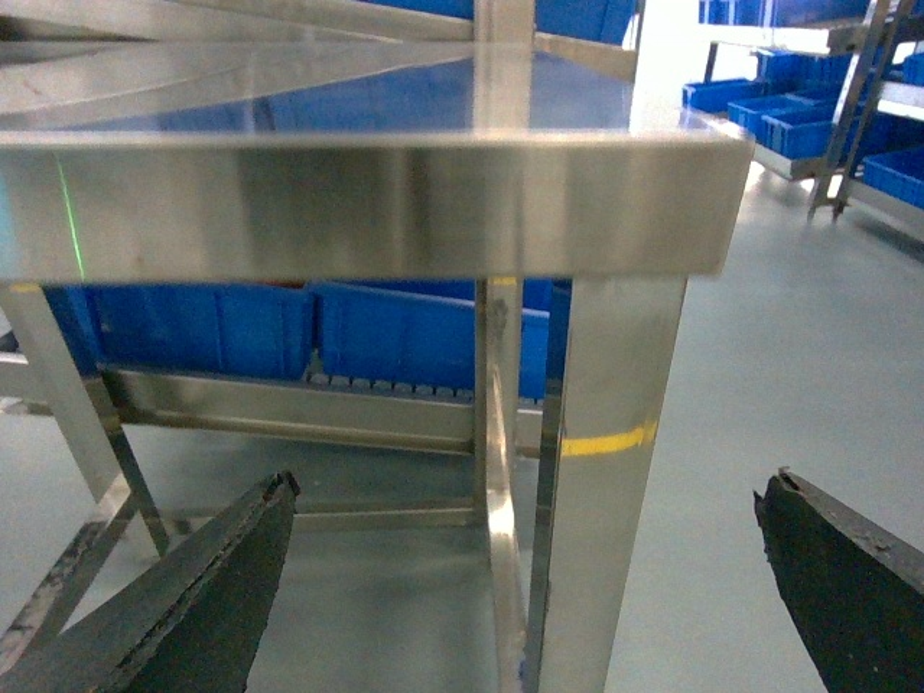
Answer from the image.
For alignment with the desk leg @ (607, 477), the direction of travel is right.
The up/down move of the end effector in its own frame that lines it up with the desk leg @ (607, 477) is 87 millimeters down.
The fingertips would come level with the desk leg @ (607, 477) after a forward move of 102 millimeters.
